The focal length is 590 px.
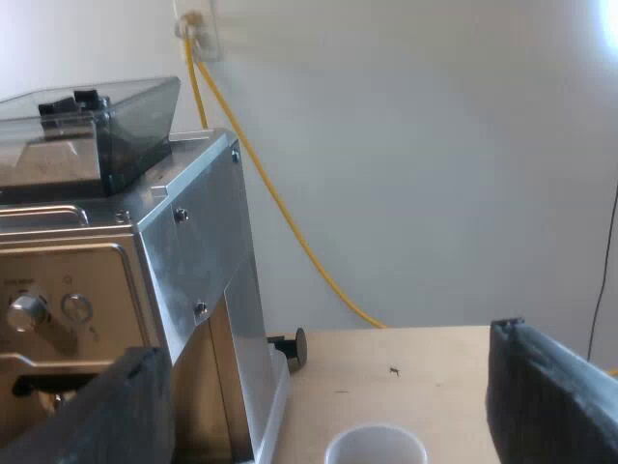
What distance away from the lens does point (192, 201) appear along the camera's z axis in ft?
1.403

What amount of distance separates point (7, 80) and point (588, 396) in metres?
1.388

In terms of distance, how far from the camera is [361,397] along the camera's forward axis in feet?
2.263

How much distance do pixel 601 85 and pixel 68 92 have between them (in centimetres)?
101.5

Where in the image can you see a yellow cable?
[294,230]

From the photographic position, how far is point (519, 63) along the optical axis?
115.3cm

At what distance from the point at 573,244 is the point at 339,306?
0.532 m

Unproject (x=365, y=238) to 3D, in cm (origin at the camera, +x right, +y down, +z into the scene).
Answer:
(10.7, -1.0, 130.9)

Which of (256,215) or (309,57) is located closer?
(309,57)

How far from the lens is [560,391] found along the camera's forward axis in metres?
0.086

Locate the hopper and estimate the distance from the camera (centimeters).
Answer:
[98,126], 38.8 centimeters

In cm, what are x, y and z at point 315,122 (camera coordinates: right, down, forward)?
(-0.5, -25.0, 122.1)

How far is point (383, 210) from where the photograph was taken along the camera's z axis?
128.2 centimetres

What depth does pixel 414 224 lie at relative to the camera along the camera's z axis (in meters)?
1.289

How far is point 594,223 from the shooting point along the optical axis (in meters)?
1.264

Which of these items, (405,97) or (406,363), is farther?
(405,97)

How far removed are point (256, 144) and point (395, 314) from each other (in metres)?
0.504

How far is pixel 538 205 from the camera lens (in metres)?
1.258

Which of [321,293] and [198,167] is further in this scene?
[321,293]
